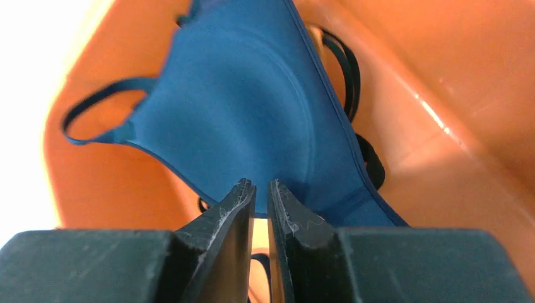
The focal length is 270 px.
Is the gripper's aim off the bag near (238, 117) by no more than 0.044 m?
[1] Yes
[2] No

1

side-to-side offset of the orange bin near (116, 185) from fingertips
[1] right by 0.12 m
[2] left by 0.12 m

2

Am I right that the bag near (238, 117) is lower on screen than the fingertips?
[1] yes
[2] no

2

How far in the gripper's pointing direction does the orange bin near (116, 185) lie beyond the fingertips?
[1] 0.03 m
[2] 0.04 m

2

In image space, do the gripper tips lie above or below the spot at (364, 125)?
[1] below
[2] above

1

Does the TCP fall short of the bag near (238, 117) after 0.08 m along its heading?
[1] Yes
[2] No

2

